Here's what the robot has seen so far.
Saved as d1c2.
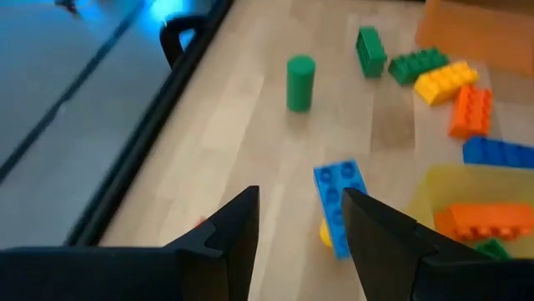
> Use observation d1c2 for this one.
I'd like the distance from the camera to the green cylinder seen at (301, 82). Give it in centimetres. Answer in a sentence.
The green cylinder seen at (301, 82) has a depth from the camera of 28.9 centimetres.
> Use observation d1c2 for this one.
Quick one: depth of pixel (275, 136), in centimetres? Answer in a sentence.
Along the camera's viewing axis, pixel (275, 136) is 31.2 centimetres out.
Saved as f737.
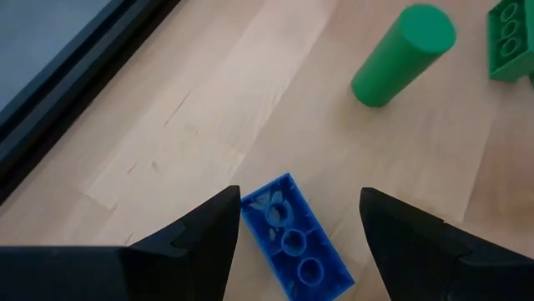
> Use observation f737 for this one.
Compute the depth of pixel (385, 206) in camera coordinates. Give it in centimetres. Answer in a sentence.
The camera sees pixel (385, 206) at a depth of 8.6 centimetres.
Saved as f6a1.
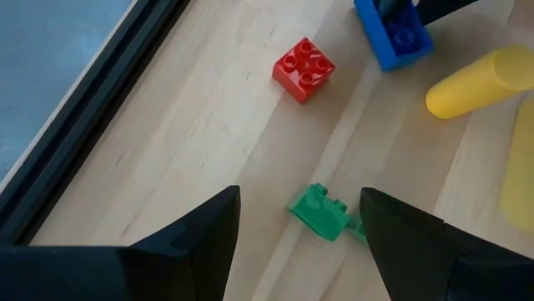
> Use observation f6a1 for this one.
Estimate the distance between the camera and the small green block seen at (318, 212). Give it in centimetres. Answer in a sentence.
The camera is separated from the small green block seen at (318, 212) by 16.4 centimetres.
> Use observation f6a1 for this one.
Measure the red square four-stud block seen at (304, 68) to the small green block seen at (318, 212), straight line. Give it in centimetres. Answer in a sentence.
From the red square four-stud block seen at (304, 68) to the small green block seen at (318, 212) it is 9.9 centimetres.
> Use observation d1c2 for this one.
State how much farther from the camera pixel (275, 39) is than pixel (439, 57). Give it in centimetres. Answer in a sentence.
The front-to-back separation from pixel (439, 57) back to pixel (275, 39) is 6.9 centimetres.
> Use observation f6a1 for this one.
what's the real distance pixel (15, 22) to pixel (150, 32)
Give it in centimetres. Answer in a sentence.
Pixel (15, 22) and pixel (150, 32) sit about 143.1 centimetres from each other.
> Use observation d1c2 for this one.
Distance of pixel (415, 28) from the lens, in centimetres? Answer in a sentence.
Measured from the camera, pixel (415, 28) is 40.2 centimetres away.
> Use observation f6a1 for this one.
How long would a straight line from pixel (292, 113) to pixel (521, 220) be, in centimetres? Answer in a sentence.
Between pixel (292, 113) and pixel (521, 220), the distance is 19.5 centimetres.
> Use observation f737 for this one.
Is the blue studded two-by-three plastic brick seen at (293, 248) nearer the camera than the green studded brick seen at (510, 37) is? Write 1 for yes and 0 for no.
1
